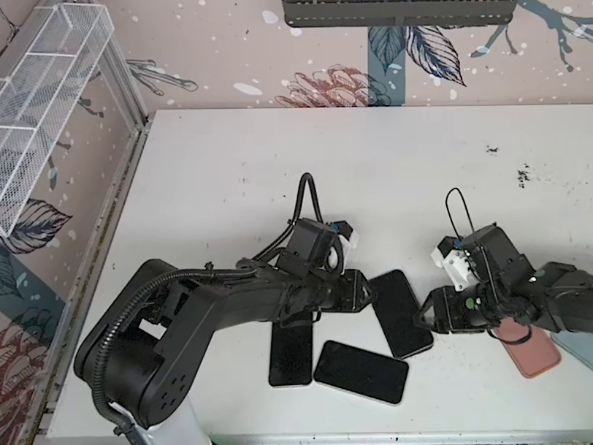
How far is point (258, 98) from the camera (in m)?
1.250
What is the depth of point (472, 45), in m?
1.153
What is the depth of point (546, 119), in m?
1.235
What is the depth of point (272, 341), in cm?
89.1
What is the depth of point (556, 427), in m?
0.814
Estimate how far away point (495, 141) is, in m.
1.183
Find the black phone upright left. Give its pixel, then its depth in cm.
(291, 345), 88.0 cm
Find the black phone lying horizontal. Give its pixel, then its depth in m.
(377, 377), 0.848 m
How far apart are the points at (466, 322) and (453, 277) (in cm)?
7.0
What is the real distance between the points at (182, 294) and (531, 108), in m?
0.945
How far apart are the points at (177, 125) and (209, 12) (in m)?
0.298
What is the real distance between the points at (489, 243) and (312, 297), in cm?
27.7
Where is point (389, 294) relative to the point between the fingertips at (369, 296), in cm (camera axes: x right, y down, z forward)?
3.6, -0.2, 0.4
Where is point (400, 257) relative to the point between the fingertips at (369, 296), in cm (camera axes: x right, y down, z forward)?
5.9, -5.9, 5.2
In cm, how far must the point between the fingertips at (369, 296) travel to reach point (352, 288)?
11.0
